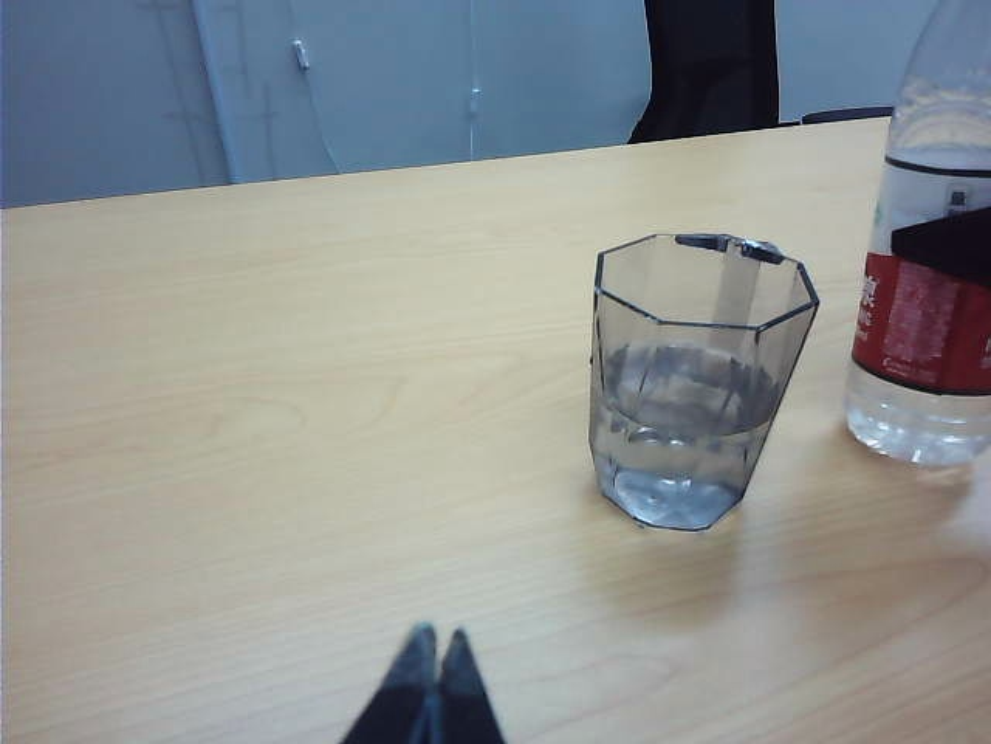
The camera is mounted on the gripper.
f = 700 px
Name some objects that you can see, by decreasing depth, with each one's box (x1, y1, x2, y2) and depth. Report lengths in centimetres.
1. black office chair: [630, 0, 779, 143]; 138.5 cm
2. clear glass cup: [590, 234, 819, 530]; 23.2 cm

